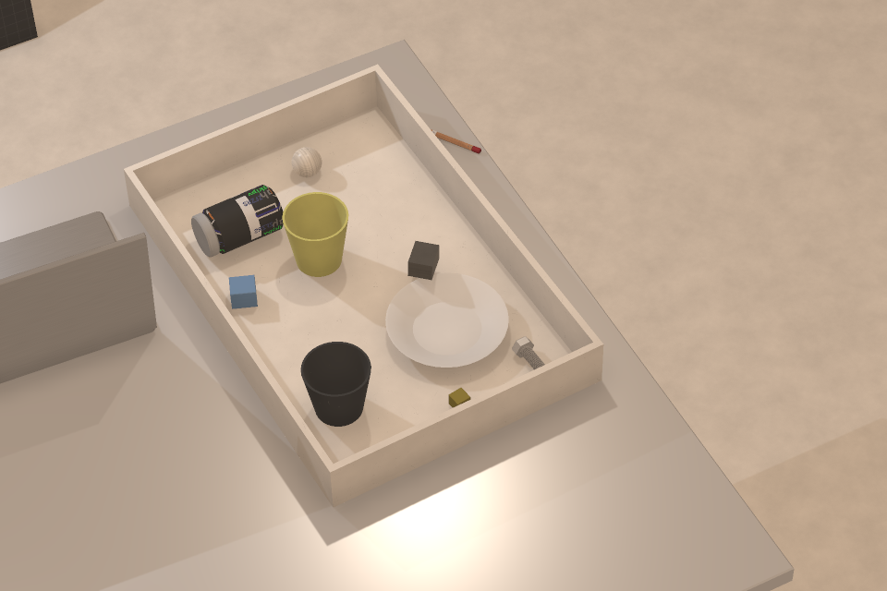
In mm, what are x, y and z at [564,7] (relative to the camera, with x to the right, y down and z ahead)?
(229, -547, 4657)

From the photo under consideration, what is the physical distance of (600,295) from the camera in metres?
4.19

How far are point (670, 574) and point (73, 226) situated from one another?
0.98 meters

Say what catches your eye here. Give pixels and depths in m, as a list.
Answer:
- cup (316,232): 3.355 m

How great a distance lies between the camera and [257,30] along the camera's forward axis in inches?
182.34

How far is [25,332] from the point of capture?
315.4cm

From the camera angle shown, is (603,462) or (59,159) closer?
(603,462)

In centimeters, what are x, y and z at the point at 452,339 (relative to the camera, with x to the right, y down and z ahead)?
(1.2, 5.8, 325.2)

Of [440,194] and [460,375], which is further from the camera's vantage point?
[440,194]

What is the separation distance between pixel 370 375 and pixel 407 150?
47.9cm

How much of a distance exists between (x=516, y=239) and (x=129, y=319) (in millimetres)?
523

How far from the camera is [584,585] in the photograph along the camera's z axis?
118.28 inches

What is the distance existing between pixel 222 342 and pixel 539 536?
0.52 meters

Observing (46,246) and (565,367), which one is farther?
(46,246)

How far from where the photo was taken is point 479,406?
3104mm

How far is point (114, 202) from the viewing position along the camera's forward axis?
3.43m

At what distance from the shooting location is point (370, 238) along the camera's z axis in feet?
11.07

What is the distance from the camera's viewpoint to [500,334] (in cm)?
323.5
